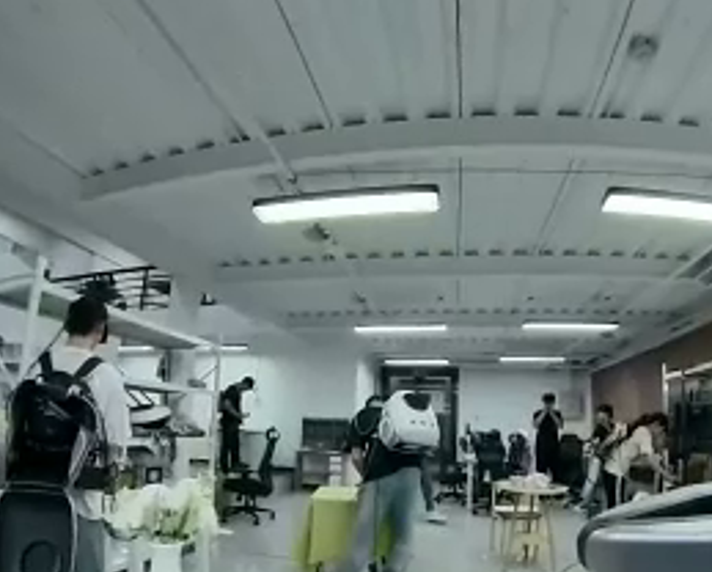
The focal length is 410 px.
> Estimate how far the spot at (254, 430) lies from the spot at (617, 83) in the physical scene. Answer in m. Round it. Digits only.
4.89
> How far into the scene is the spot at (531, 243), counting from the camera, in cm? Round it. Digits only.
375
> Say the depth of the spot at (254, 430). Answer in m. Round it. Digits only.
4.86
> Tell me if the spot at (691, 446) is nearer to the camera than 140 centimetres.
No
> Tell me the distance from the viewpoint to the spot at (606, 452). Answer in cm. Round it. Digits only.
376
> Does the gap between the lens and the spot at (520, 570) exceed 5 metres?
No
